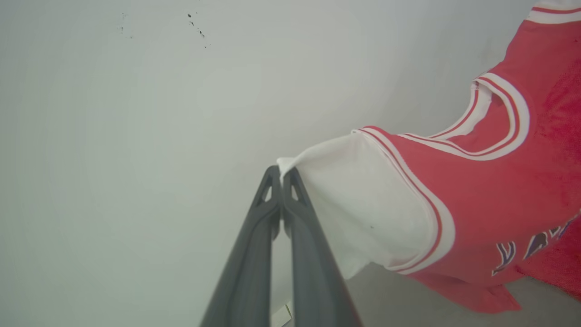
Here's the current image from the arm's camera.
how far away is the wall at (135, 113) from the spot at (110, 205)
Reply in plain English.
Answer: Close to 15.5 centimetres.
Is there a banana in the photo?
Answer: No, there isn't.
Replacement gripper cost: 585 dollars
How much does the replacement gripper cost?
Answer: 585 dollars
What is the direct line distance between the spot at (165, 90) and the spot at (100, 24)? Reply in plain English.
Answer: I get 10.9 centimetres.
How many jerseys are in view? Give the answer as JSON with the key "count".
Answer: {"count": 1}
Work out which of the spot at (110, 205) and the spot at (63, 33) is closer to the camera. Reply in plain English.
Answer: Closer: the spot at (63, 33)
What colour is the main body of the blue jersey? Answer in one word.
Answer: Red
